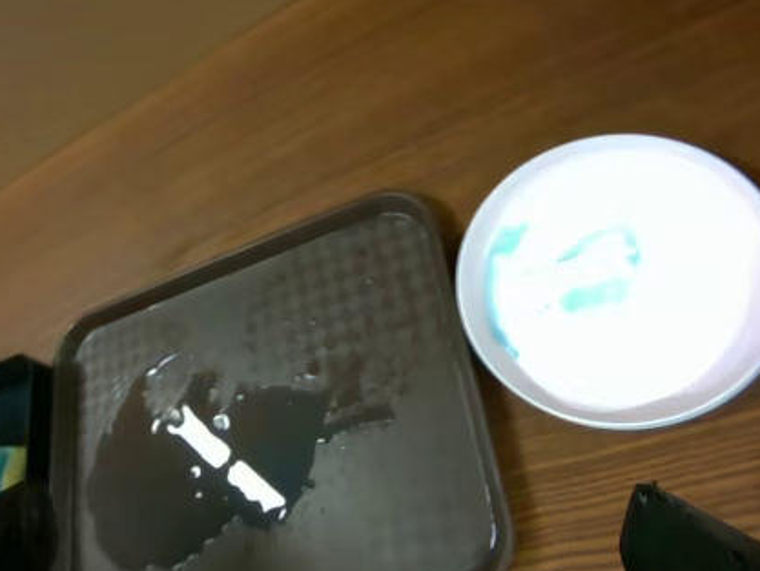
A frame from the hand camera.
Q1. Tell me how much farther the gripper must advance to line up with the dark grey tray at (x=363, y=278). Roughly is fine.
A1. approx. 36 centimetres

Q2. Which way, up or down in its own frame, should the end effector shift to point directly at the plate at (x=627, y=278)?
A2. down

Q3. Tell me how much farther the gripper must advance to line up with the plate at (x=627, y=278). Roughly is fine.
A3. approx. 28 centimetres

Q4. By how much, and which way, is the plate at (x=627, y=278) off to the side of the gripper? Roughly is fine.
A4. right by 18 centimetres

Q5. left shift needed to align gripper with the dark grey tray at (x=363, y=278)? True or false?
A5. false

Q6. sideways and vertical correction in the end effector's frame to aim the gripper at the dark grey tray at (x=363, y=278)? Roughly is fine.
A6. right by 2 centimetres and down by 11 centimetres

